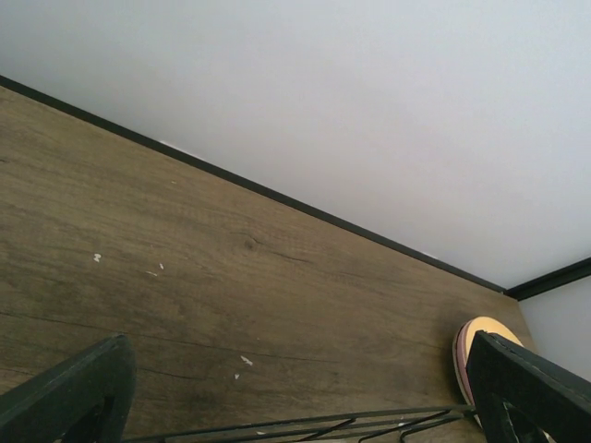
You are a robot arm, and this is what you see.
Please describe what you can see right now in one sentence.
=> I see a brown wood-grain surface with a few pale specks, a plain pale wall behind it, a rounded tan and pinkish object at the lower right, thin dark bars along the bottom, and my dark gripper fingers in the lower corners.
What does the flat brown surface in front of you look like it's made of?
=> It looks like wood or a wood-effect laminate.
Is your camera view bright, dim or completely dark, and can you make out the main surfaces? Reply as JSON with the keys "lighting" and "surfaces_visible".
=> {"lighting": "dim", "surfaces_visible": true}
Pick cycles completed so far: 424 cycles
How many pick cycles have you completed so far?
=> 424 cycles
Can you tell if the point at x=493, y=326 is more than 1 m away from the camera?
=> No
